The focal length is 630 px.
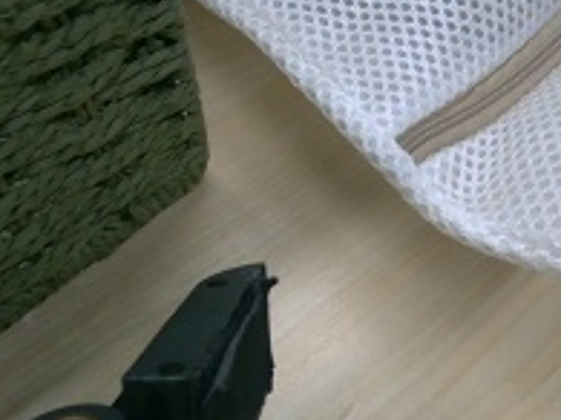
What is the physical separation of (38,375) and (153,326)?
31 millimetres

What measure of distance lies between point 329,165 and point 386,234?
0.109ft

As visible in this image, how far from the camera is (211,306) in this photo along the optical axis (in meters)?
0.089

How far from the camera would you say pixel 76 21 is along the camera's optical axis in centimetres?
14.4

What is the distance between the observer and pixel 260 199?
208mm

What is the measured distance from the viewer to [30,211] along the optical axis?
0.165m

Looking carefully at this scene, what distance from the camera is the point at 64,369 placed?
17.4cm

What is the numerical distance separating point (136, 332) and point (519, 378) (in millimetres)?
110

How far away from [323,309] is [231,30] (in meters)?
0.127

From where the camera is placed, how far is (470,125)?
203 millimetres

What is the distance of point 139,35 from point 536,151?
0.387ft

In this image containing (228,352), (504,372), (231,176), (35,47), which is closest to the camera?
(228,352)

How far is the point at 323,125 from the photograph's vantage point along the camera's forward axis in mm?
229

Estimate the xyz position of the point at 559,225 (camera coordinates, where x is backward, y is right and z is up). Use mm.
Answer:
(-173, 82, -4)

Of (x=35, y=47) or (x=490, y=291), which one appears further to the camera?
(x=490, y=291)

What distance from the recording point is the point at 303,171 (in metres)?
0.215

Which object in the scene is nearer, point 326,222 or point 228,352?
point 228,352

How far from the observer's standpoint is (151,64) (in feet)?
0.547

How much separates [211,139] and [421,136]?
7.2 cm

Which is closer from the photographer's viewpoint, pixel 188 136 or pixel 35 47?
pixel 35 47

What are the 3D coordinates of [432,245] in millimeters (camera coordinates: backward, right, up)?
(-198, 50, -11)

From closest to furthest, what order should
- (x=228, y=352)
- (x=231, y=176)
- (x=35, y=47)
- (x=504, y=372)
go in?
(x=228, y=352)
(x=35, y=47)
(x=504, y=372)
(x=231, y=176)

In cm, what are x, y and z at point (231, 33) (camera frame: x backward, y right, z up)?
(-25.7, -1.7, 6.8)
